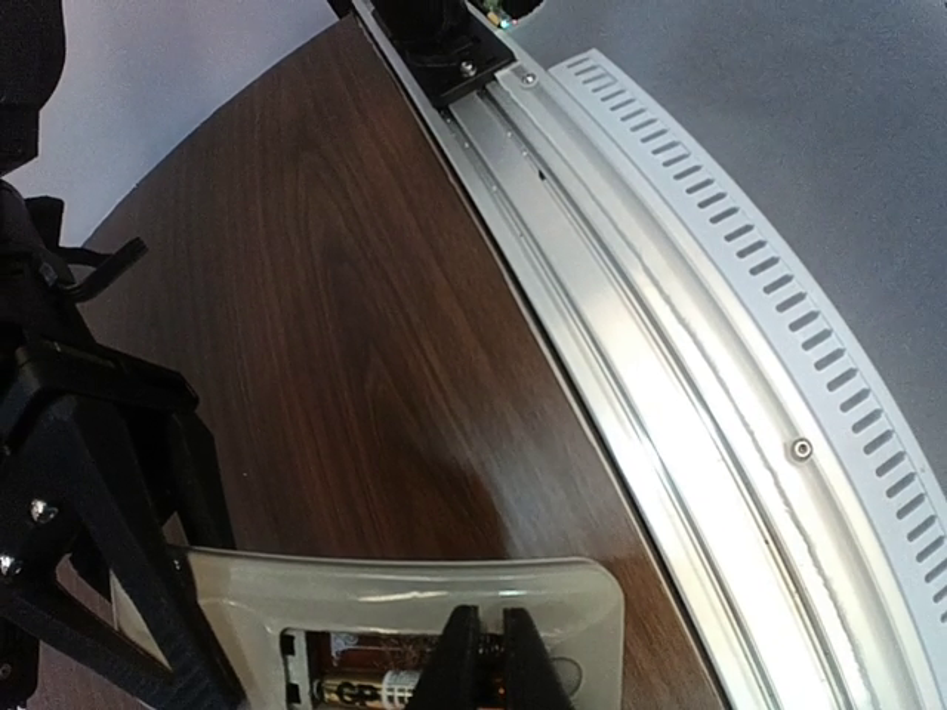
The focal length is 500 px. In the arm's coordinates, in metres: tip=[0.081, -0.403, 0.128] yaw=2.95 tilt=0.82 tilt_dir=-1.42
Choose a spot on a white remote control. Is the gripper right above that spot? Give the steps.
White remote control: at (385, 585)
Going straight down, the gripper lands at: (497, 625)
Gap right in the picture ~ -0.022 m
Gap up in the picture ~ 0.009 m
Picture right, in the arm's axes = (cos(yaw), sin(yaw)) = (cos(2.95), sin(2.95)) = (-0.982, 0.190)
Picture up, in the arm's axes = (-sin(yaw), cos(yaw)) = (-0.190, -0.982)
Move = gap right * picture right + gap up * picture up = -0.022 * (-0.982, 0.190) + 0.009 * (-0.190, -0.982) = (0.020, -0.013) m
Target = tip + move = (0.081, -0.403) + (0.020, -0.013) = (0.101, -0.416) m
Distance to move = sqrt(0.020**2 + (-0.013)**2) = 0.024 m
Lined up (within 0.02 m)? 0.024 >= 0.02, so no
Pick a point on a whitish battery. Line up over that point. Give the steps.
Whitish battery: at (363, 688)
Going straight down, the gripper lands at: (497, 625)
Gap right in the picture ~ -0.029 m
Gap up in the picture ~ -0.017 m
Picture right, in the arm's axes = (cos(yaw), sin(yaw)) = (cos(2.95), sin(2.95)) = (-0.982, 0.190)
Picture up, in the arm's axes = (-sin(yaw), cos(yaw)) = (-0.190, -0.982)
Move = gap right * picture right + gap up * picture up = -0.029 * (-0.982, 0.190) + (-0.017) * (-0.190, -0.982) = (0.032, 0.011) m
Target = tip + move = (0.081, -0.403) + (0.032, 0.011) = (0.113, -0.392) m
Distance to move = sqrt(0.032**2 + 0.011**2) = 0.034 m
Lined up before moving (within 0.02 m)? 0.034 >= 0.02, so no
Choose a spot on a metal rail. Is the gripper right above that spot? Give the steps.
Metal rail: at (696, 370)
Going straight down, the gripper lands at: (497, 625)
Gap right in the picture ~ 0.054 m
Gap up in the picture ~ 0.089 m
Picture right, in the arm's axes = (cos(yaw), sin(yaw)) = (cos(2.95), sin(2.95)) = (-0.982, 0.190)
Picture up, in the arm's axes = (-sin(yaw), cos(yaw)) = (-0.190, -0.982)
Move = gap right * picture right + gap up * picture up = 0.054 * (-0.982, 0.190) + 0.089 * (-0.190, -0.982) = (-0.070, -0.077) m
Target = tip + move = (0.081, -0.403) + (-0.070, -0.077) = (0.011, -0.480) m
Distance to move = sqrt((-0.070)**2 + (-0.077)**2) = 0.104 m
Lined up (within 0.02 m)? 0.104 >= 0.02, so no
